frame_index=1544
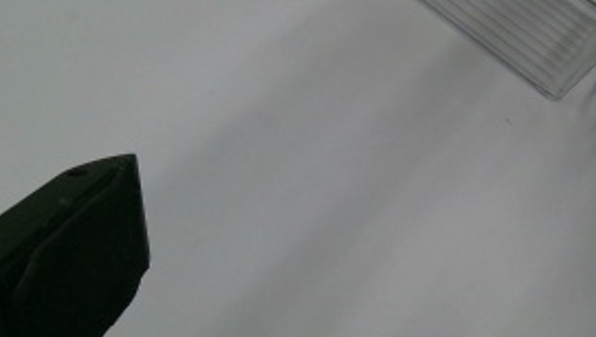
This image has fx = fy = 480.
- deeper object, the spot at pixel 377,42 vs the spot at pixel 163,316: The spot at pixel 377,42
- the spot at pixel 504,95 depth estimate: 30.4 cm
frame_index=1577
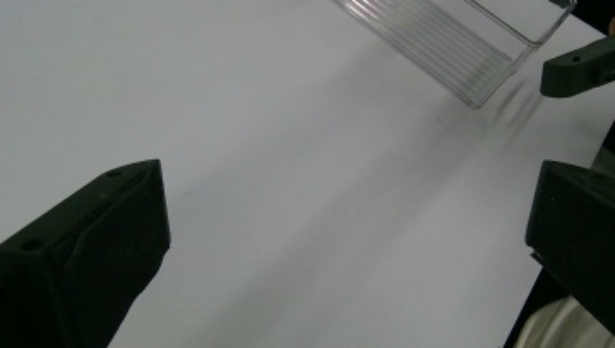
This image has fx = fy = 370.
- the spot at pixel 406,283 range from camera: 22.6 cm
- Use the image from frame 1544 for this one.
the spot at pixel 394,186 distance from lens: 26.8 cm
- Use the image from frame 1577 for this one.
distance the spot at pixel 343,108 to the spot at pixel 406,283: 13.6 cm
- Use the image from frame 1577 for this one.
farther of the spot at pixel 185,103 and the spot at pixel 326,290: The spot at pixel 185,103
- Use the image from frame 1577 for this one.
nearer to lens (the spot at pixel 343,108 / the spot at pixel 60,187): The spot at pixel 60,187
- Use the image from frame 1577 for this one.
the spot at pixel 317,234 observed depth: 23.1 cm
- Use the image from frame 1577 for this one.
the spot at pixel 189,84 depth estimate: 26.8 cm
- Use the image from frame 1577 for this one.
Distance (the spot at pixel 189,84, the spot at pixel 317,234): 14.0 cm
